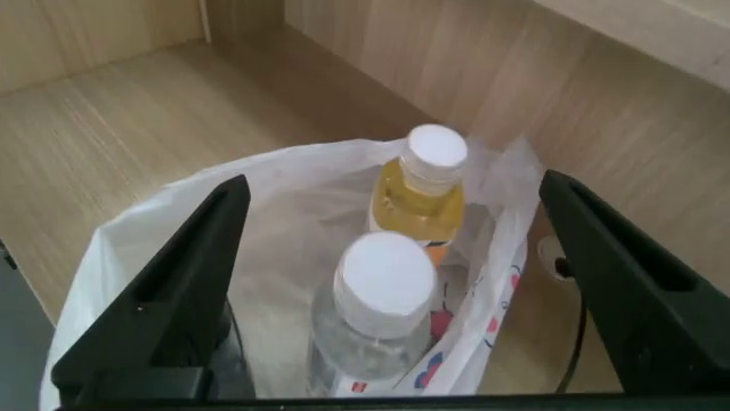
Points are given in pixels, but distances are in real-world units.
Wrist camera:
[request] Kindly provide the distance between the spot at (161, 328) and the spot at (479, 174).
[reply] 285 millimeters.
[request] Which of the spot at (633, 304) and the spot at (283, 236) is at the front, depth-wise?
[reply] The spot at (633, 304).
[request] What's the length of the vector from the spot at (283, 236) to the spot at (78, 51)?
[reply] 343 millimeters.
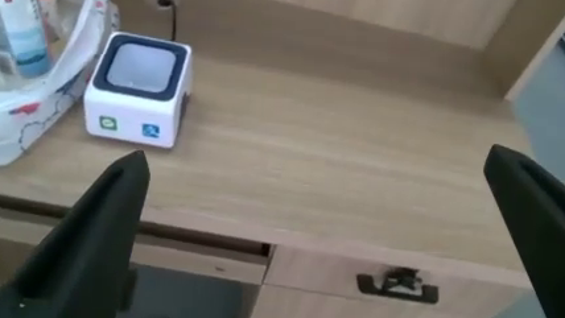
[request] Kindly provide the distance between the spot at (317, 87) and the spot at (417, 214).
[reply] 227 millimeters.
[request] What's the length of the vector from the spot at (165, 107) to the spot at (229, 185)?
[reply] 108 millimeters.
